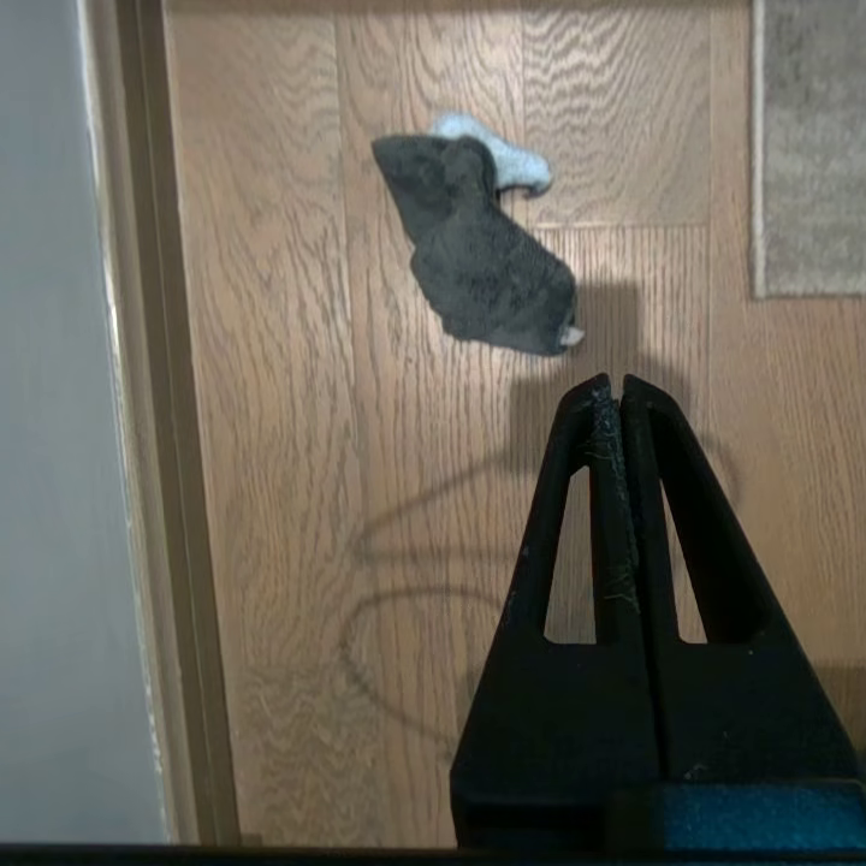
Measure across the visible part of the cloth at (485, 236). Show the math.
Real size ≈ 16.6 cm
Edges: (445, 114), (525, 353)
Apparent size = √((525 − 445)² + (353 − 114)²) = 252 px
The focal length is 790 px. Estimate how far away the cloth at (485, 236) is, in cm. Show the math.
Distance from the camera = focal length × real size ÷ apparent size = 790 × 16.6 ÷ 252 = 52.0 cm
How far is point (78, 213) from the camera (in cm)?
45.7
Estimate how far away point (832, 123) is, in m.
0.527
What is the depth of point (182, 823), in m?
0.551
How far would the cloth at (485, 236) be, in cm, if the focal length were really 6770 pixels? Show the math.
Distance from the camera = focal length × real size ÷ apparent size = 6770 × 16.6 ÷ 252 = 446.0 cm
